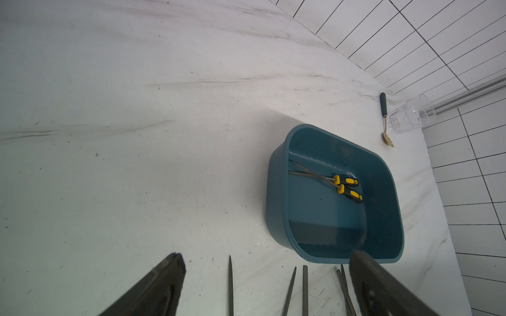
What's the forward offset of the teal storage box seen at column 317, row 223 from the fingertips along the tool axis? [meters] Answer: 0.152 meters
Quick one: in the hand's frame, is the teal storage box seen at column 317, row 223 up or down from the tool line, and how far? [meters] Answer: 0.132 meters down
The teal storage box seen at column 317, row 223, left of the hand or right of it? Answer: right
